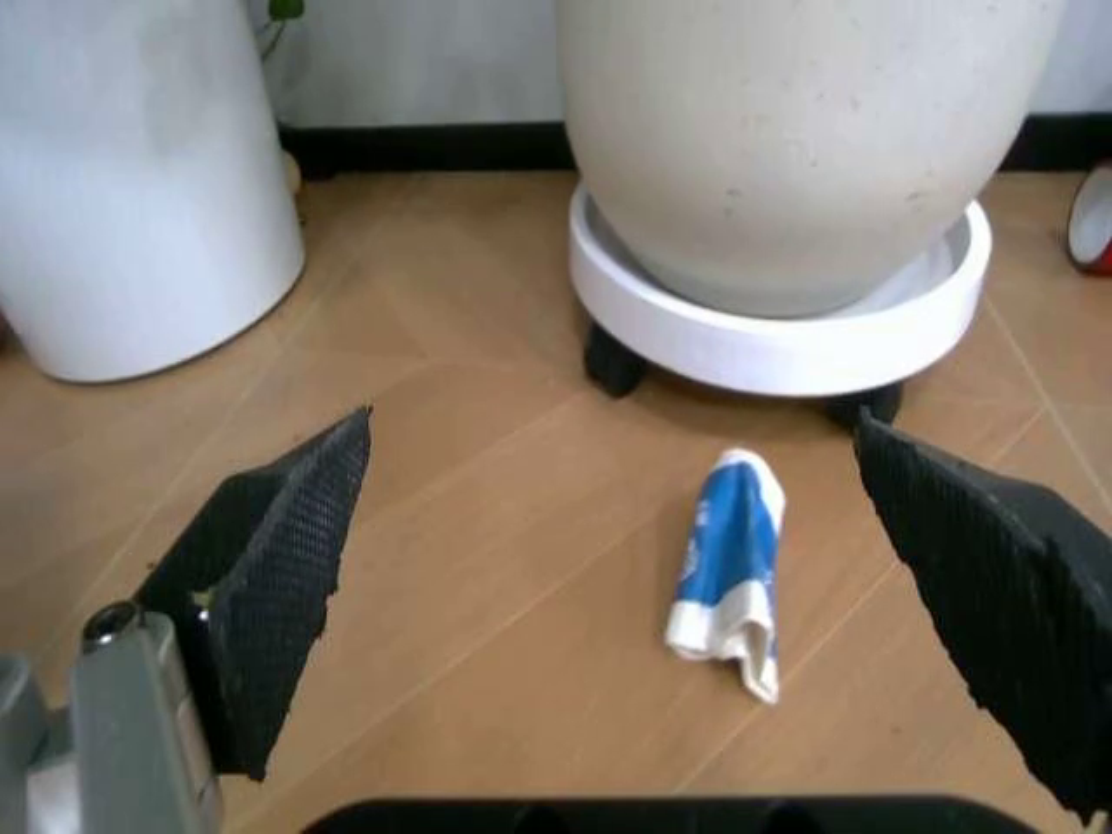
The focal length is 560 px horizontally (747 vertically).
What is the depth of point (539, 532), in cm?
46.7
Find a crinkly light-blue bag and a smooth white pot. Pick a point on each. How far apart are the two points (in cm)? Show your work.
Crinkly light-blue bag: at (723, 612), depth: about 36.7 cm
Smooth white pot: at (777, 148), depth: about 36.9 cm
Gap in the image plane: about 23.2 cm
Depth gap = 36.9 - 36.7 = 0.2 cm
Total distance = sqrt(gap in the image plane^2 + depth gap^2) = sqrt(23.2^2 + 0.2^2) = 23.2 cm
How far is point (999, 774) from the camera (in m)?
0.33
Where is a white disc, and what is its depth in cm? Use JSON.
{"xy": [874, 343], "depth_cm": 43.0}
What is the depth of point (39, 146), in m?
0.53
